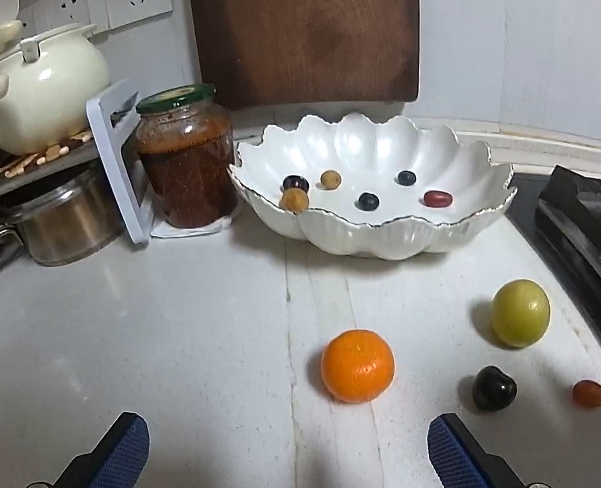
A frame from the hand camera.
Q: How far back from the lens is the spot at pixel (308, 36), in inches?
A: roughly 15.6 in
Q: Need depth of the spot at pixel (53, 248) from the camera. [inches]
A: roughly 13.8 in
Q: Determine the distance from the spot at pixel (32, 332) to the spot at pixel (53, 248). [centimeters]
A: roughly 10.8 cm
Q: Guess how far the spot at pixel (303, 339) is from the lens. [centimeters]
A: roughly 25.7 cm
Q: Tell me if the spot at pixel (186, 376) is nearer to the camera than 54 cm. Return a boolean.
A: true
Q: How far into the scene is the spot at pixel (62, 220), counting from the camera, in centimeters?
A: roughly 33.6 cm
